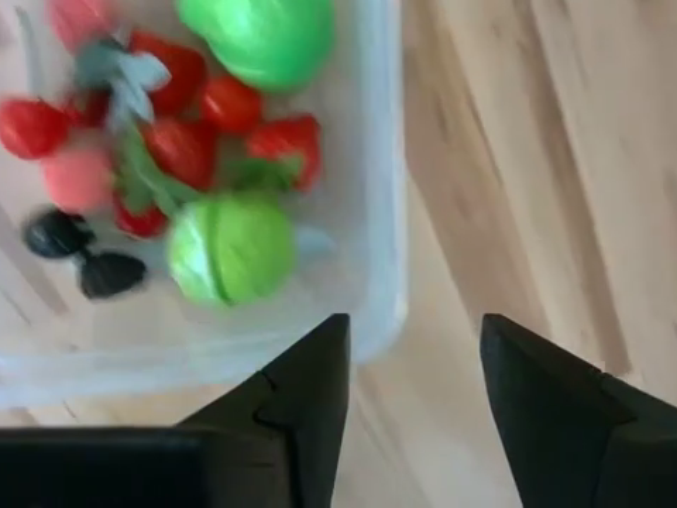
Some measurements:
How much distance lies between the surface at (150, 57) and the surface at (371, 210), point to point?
11.6 centimeters
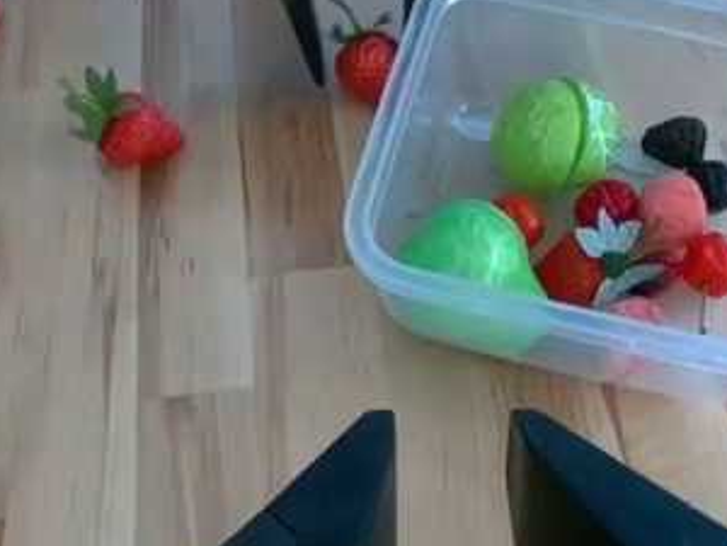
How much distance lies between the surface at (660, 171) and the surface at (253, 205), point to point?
18.1 centimeters
